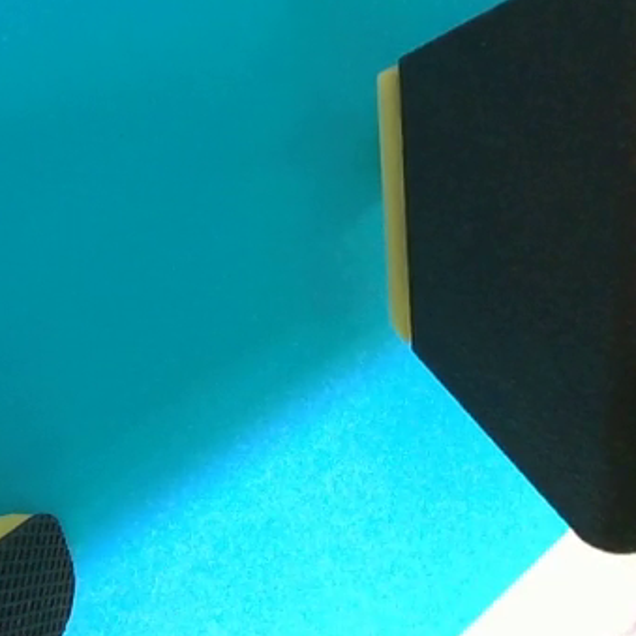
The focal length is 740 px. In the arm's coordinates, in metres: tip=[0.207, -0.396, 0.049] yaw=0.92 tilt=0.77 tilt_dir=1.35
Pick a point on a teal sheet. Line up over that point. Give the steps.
Teal sheet: at (107, 36)
Spot straight below the gripper: (277, 472)
Gap right in the image ≈ -0.023 m
Gap up in the image ≈ 0.064 m
Image right, in the arm's axes = (cos(yaw), sin(yaw)) = (cos(0.92), sin(0.92)) = (0.606, 0.796)
Image up, in the arm's axes = (-sin(yaw), cos(yaw)) = (-0.796, 0.606)
Move = gap right × image right + gap up × image up = -0.023 × (0.606, 0.796) + 0.064 × (-0.796, 0.606) = (-0.065, 0.020) m
Goal = tip + move = (0.207, -0.396) + (-0.065, 0.020) = (0.142, -0.376) m
Distance to move = √((-0.065)² + 0.020²) = 0.068 m
Lined up before moving (within 0.02 m)? 0.068 ≥ 0.02, so no
